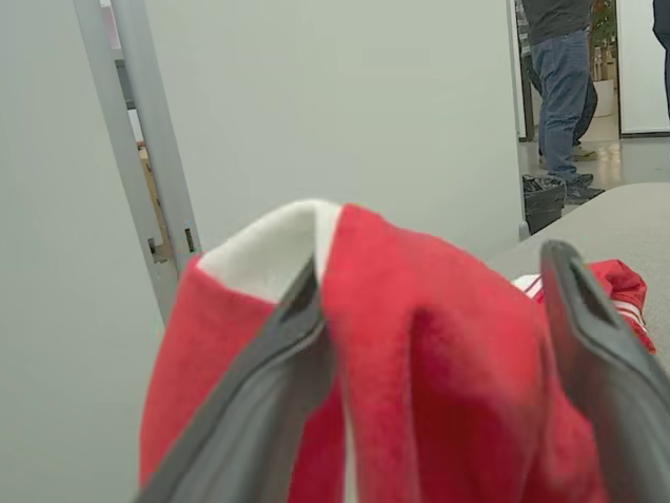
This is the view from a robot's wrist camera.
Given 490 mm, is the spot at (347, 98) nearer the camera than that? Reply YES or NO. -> NO.
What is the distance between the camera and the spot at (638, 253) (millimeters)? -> Approximately 712 mm.
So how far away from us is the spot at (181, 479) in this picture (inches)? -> Approximately 2.6 in.
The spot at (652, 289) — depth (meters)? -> Approximately 0.597 m.
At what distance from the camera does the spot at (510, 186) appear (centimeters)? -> Approximately 140.5 cm.
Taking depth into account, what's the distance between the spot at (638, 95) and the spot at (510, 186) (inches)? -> Approximately 100.0 in.
